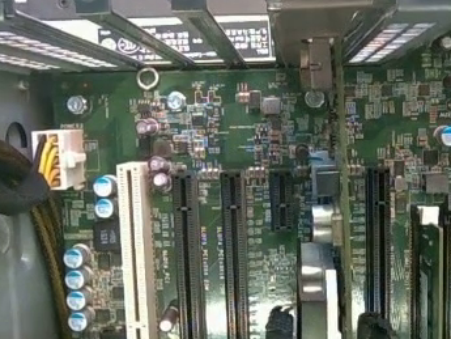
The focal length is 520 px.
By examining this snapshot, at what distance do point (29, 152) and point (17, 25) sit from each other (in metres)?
0.106

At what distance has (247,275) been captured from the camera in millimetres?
225

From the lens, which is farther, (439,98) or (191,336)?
(191,336)

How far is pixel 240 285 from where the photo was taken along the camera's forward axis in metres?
0.226

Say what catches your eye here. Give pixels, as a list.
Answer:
- gpu (320,283)

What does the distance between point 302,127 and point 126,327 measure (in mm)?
111

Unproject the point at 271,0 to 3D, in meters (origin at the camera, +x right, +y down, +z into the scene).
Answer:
(0.010, -0.036, 0.109)

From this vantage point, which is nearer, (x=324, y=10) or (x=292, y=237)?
(x=324, y=10)

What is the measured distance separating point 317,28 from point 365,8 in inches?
0.89

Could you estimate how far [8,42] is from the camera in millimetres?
148

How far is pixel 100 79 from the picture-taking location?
8.87 inches

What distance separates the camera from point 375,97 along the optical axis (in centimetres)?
21.2

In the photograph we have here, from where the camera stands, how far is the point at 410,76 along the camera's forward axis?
210 millimetres

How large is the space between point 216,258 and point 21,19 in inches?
5.26

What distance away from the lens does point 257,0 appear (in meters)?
0.114

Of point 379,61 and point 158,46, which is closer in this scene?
point 158,46

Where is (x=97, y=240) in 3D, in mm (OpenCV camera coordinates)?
(-54, 30, 229)

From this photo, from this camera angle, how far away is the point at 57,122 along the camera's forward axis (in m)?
0.229
